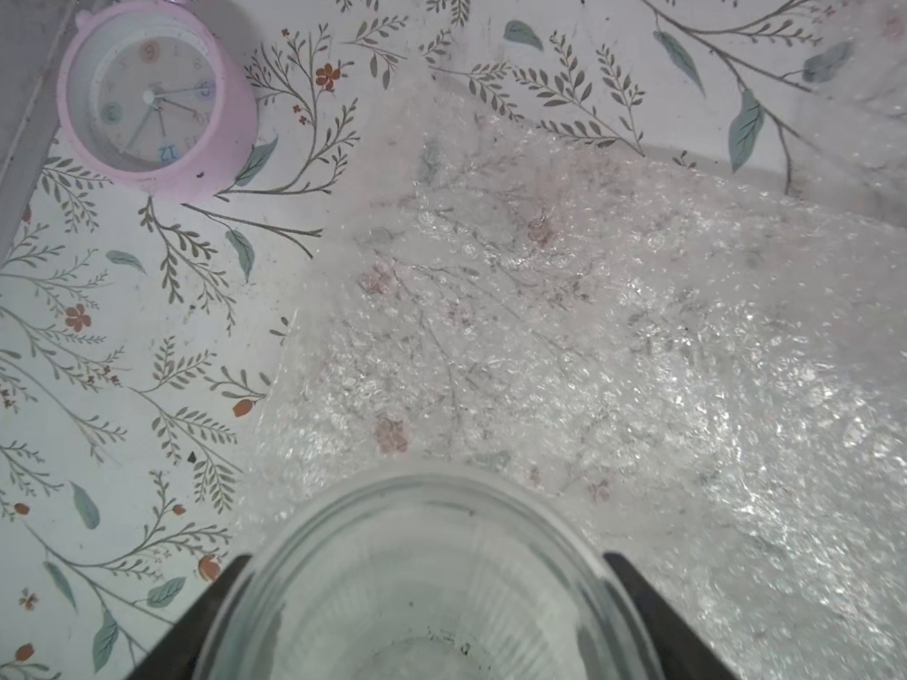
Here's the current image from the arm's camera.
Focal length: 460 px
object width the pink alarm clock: 0.09 m
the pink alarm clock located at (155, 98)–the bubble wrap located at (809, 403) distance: 0.35 m
